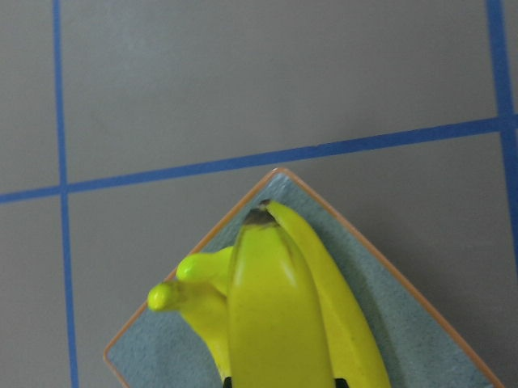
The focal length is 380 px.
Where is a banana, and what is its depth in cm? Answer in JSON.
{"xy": [278, 343], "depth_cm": 12.6}
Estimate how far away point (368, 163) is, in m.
0.291
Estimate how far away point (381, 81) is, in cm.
28.9
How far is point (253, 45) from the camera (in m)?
0.327
